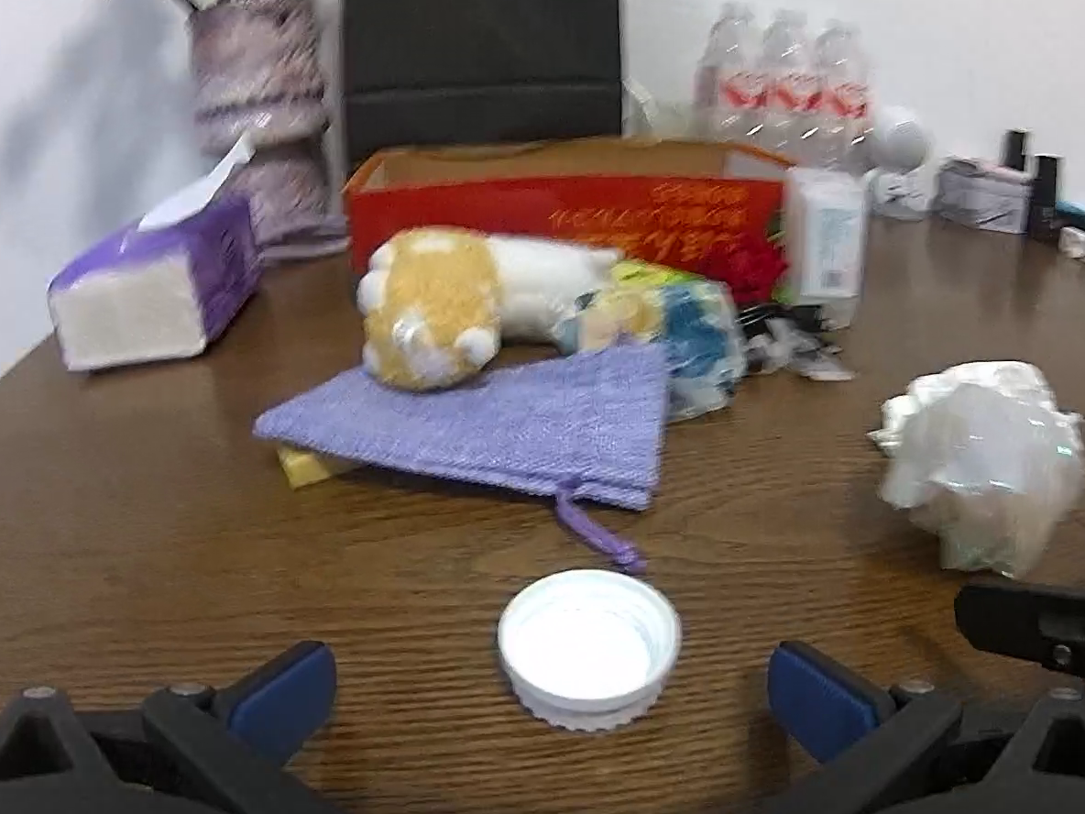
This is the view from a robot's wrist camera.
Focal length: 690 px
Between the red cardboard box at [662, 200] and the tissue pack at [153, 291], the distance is 295 mm.
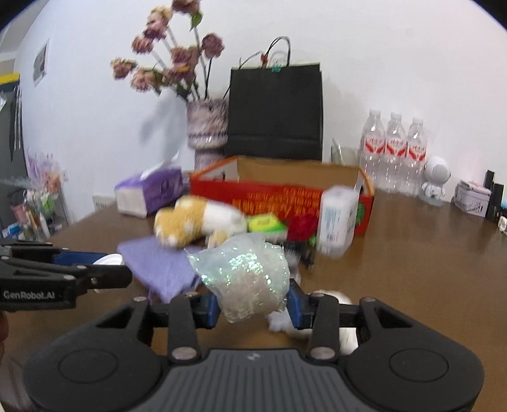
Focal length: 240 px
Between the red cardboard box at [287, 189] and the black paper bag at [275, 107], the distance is 299 mm.
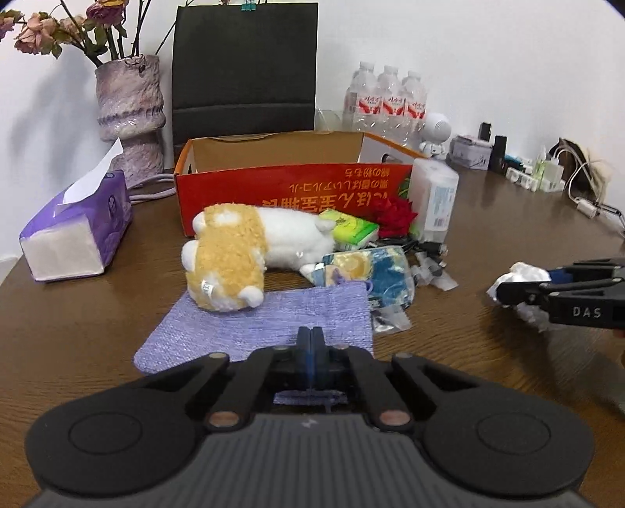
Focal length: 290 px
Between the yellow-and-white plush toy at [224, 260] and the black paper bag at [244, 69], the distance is 404 mm.
